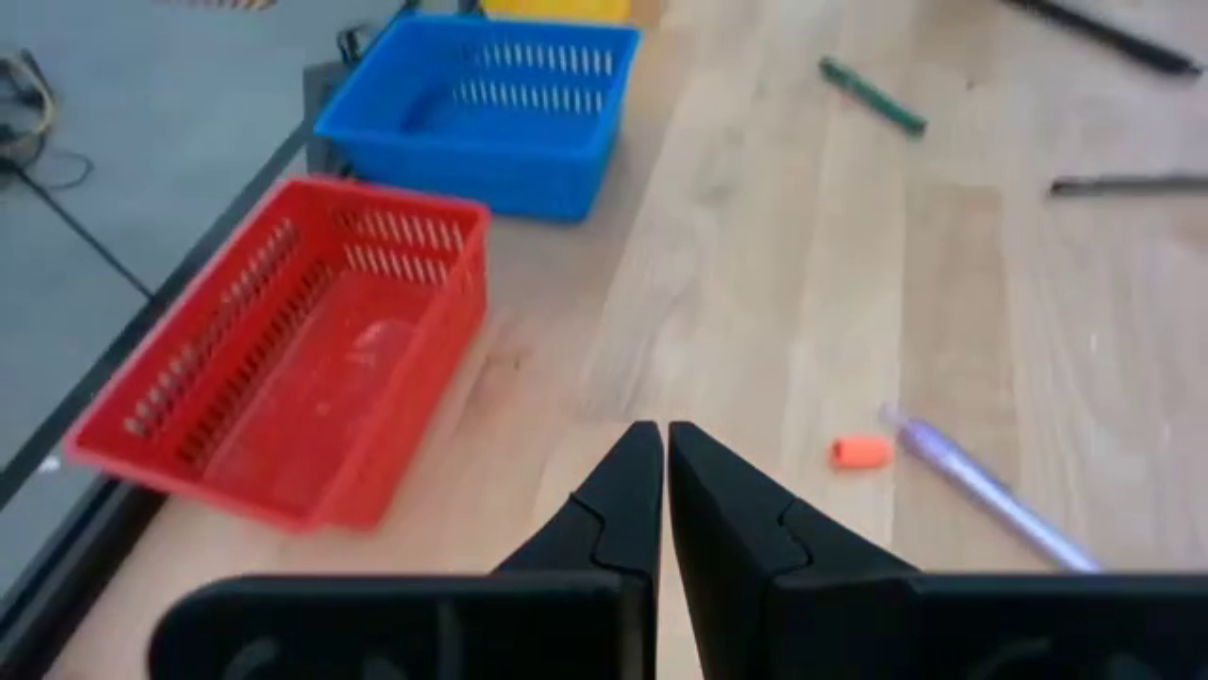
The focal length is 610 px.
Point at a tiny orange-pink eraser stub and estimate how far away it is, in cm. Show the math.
Pixel: (861, 452)
Edges: (831, 451), (891, 451)
Size in the image = 891 − 831 = 60 px
Actual size ≈ 2.5 cm
Distance = focal length × actual size / size in the image = 610 × 2.5 / 60 = 25.4 cm
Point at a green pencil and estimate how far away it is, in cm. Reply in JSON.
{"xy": [837, 72], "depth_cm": 38.9}
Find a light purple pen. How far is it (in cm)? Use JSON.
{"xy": [925, 442], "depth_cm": 25.1}
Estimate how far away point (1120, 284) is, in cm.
28.8
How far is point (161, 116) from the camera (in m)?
1.933
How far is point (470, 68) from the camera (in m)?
0.382
